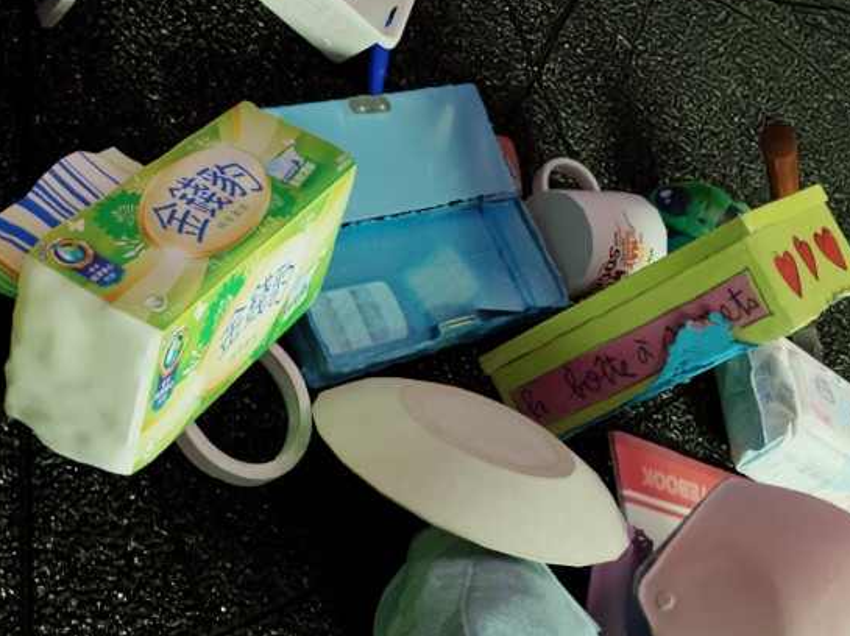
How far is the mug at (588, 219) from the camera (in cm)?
102.5
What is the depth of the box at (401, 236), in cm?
91.2
